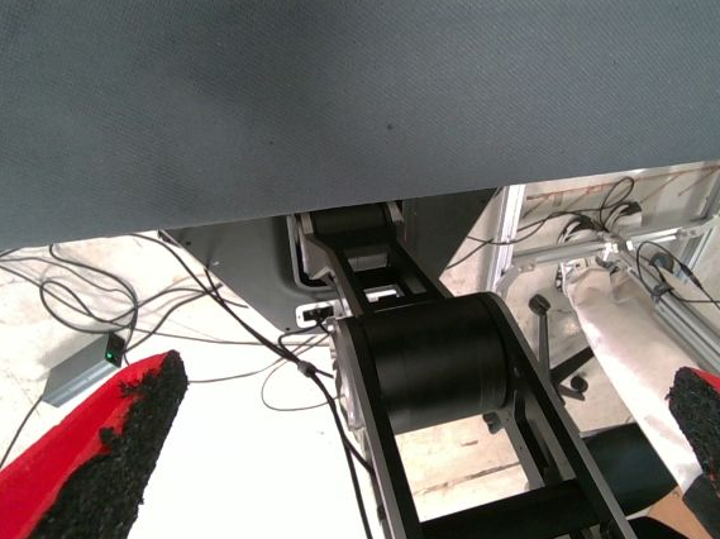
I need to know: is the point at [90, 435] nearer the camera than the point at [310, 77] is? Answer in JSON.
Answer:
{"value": true}
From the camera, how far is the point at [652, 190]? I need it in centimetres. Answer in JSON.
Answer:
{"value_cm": 137.4}
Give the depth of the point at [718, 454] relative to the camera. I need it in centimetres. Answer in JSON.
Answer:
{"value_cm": 7.8}
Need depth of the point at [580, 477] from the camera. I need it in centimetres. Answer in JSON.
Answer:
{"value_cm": 36.6}
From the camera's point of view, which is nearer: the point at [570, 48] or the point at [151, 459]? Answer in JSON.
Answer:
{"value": "point at [151, 459]"}
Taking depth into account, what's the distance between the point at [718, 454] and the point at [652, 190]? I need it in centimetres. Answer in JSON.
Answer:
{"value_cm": 154.0}
